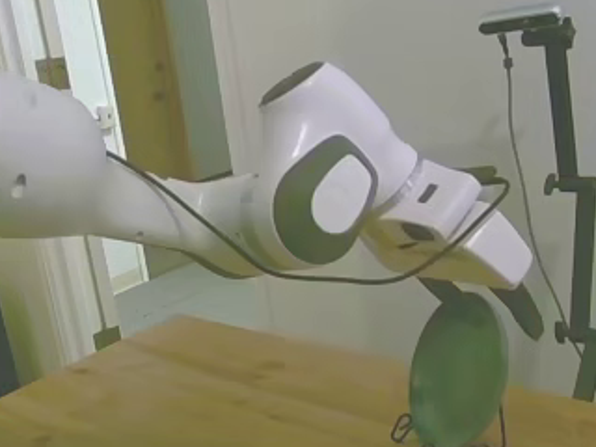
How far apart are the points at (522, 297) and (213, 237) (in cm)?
29.7
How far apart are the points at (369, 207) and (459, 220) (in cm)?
7.9
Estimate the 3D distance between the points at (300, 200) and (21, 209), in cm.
20.8
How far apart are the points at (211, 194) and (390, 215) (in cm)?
16.2
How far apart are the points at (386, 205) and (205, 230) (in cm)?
16.2
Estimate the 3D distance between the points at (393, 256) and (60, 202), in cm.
39.1
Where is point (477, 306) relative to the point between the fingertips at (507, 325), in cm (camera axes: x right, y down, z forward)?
-2.3, -1.6, 3.2
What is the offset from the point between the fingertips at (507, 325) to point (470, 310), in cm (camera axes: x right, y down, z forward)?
-3.2, -1.3, 2.8
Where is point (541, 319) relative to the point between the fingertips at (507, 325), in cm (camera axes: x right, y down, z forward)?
1.8, -1.1, -4.7
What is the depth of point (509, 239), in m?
0.625
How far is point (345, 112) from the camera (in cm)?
61.1
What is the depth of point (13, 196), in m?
0.451
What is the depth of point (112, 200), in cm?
58.5
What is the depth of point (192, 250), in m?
0.662
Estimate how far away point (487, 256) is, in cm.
61.7
